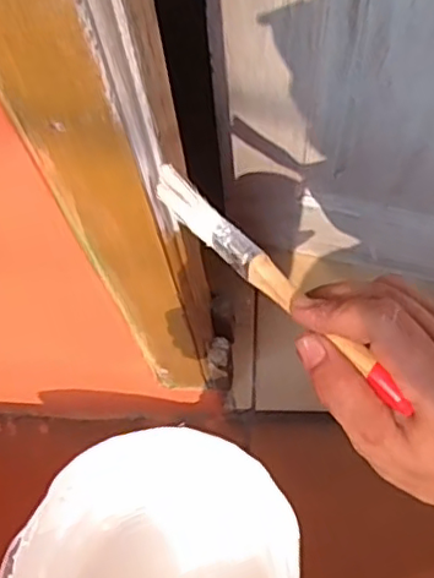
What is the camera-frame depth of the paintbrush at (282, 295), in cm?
32.1
